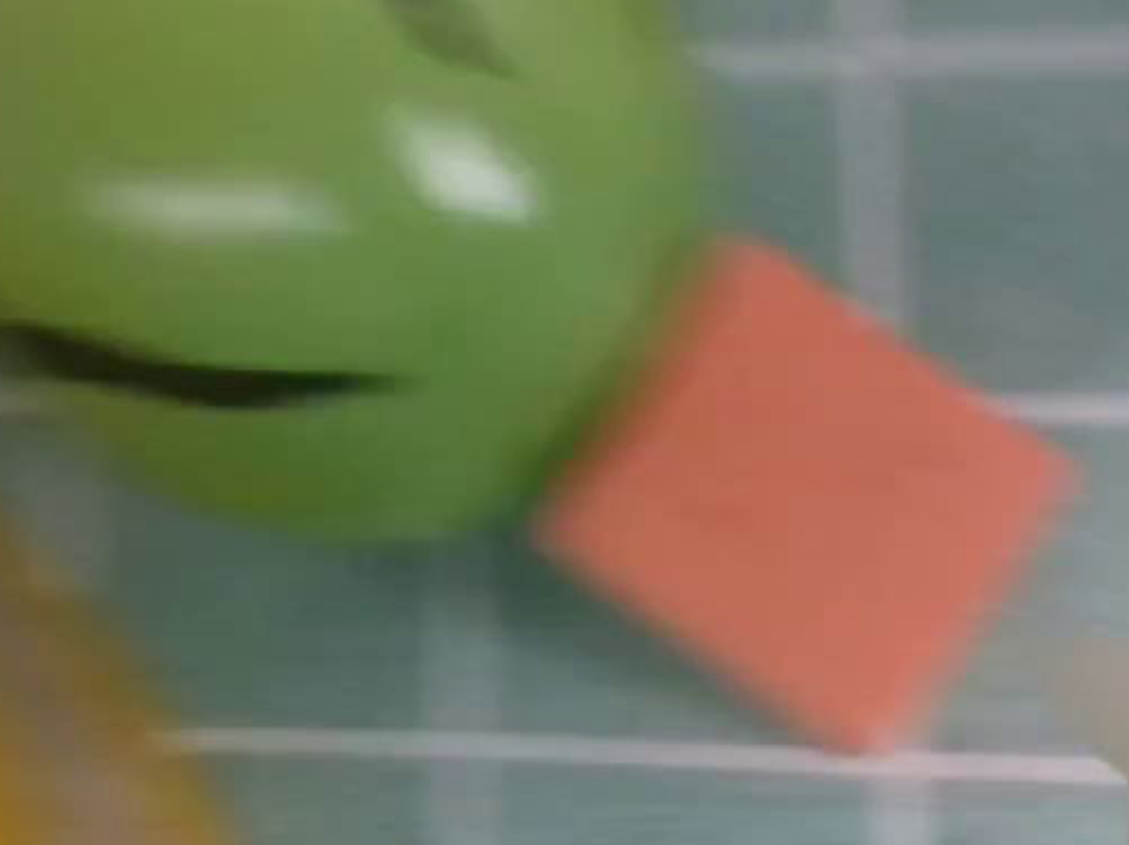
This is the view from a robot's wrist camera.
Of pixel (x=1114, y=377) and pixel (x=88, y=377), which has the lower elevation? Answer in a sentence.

Pixel (x=1114, y=377) is lower.

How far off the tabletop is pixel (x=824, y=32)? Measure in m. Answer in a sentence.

Its height is 0.000 m.

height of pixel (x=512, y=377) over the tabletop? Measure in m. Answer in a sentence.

It's 0.041 m up.

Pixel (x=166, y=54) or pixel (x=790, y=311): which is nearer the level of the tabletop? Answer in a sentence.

Pixel (x=790, y=311) is lower.

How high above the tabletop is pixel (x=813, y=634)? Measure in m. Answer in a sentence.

Its height is 0.034 m.

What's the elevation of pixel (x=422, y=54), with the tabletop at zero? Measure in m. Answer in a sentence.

Its height is 0.053 m.

